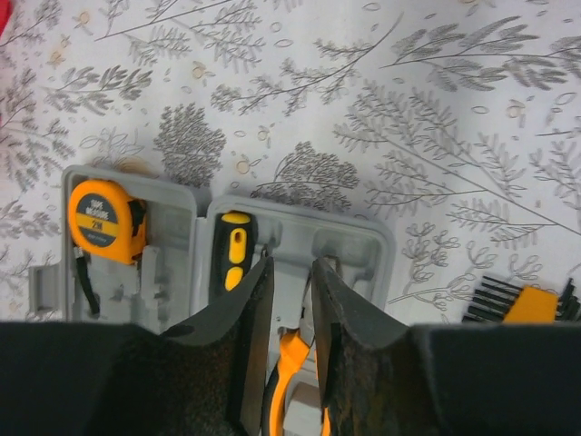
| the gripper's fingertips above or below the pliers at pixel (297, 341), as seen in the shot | above |
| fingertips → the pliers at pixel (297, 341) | 96 mm |
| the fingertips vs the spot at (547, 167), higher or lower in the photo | lower |
